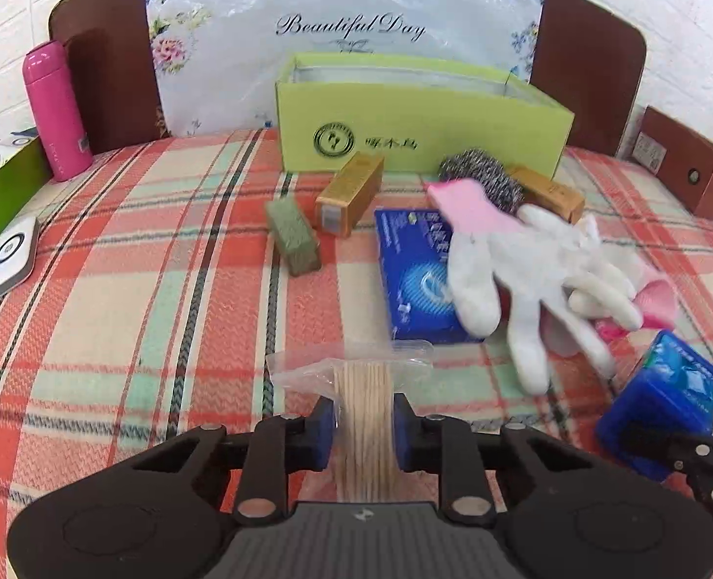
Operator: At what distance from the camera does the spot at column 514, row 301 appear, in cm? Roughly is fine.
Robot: 20 cm.
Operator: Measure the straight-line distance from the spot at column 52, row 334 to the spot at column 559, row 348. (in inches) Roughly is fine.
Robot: 13 in.
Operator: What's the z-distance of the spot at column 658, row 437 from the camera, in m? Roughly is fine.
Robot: 0.12 m.
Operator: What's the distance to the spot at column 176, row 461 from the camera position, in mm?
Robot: 82 mm.
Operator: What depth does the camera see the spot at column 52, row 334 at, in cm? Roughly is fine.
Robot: 19 cm.
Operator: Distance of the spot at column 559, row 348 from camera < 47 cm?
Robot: Yes.
